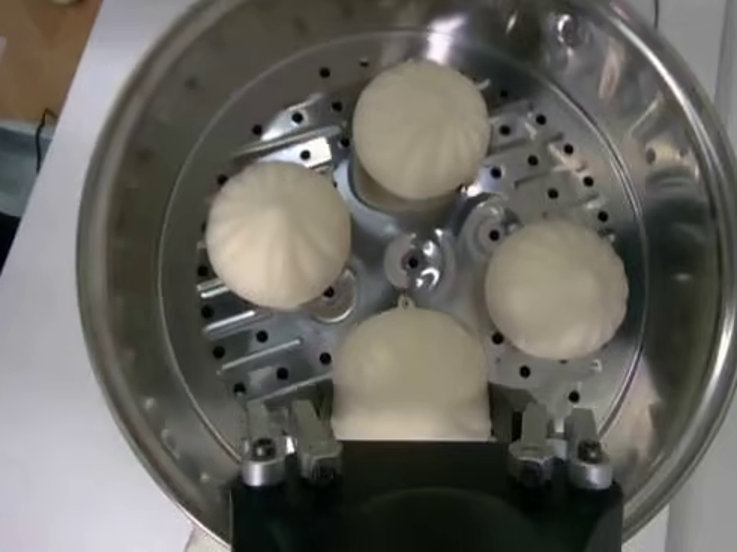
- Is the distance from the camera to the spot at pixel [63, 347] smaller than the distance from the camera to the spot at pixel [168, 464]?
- no
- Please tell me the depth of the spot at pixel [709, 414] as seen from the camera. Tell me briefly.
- The distance from the camera to the spot at pixel [709, 414] is 20.8 cm.
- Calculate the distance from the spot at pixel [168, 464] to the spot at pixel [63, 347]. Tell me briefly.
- The spot at pixel [168, 464] and the spot at pixel [63, 347] are 27.5 cm apart.
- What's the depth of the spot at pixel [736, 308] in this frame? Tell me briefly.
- In this image, the depth of the spot at pixel [736, 308] is roughly 21.4 cm.
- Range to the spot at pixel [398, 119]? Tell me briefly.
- The spot at pixel [398, 119] sits 25.1 cm from the camera.
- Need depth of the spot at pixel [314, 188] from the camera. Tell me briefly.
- Seen from the camera, the spot at pixel [314, 188] lies at a depth of 24.7 cm.
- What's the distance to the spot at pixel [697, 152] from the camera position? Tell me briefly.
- The z-distance from the camera to the spot at pixel [697, 152] is 22.5 cm.
